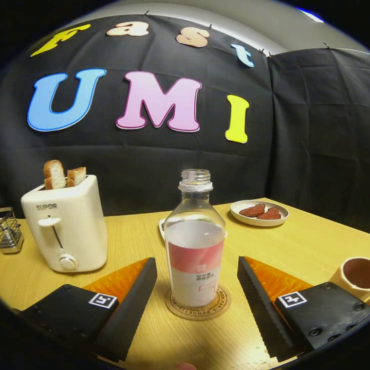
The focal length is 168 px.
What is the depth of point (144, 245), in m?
0.33
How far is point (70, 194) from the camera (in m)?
0.17
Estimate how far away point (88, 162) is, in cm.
44.9
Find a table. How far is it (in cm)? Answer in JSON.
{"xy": [310, 246], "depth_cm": 34.3}
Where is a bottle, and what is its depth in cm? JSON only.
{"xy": [195, 241], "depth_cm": 13.8}
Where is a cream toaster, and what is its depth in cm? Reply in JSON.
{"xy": [67, 228], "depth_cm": 17.0}
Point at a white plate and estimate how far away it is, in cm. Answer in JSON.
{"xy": [260, 218], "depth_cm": 48.3}
